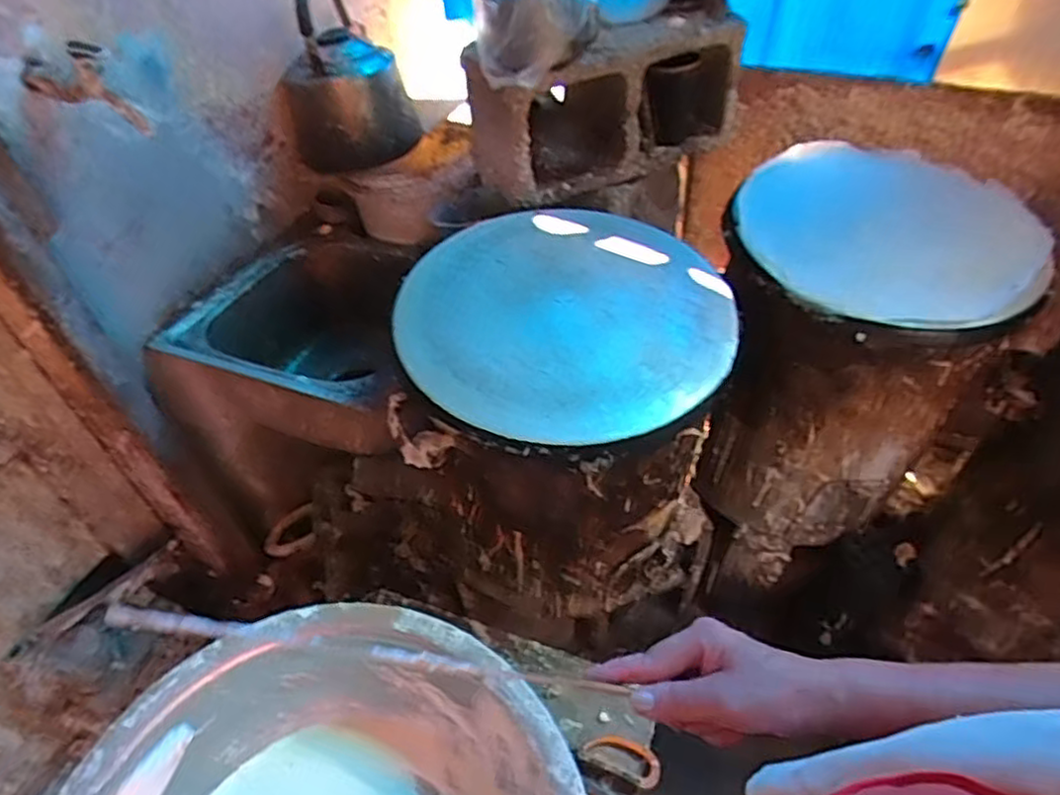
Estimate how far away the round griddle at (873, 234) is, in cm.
90.7
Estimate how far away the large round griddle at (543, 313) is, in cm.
77.9
